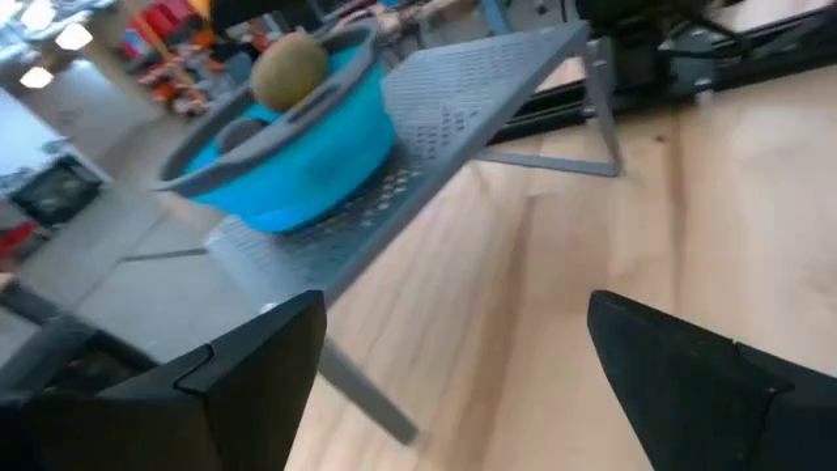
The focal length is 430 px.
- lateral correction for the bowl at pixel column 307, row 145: Left.
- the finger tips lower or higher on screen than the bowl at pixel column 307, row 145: Lower.
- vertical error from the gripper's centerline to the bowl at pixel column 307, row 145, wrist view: Up: 2.2 cm.
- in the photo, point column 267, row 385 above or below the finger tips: Below.
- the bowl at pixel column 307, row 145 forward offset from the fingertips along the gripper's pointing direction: 15.6 cm.
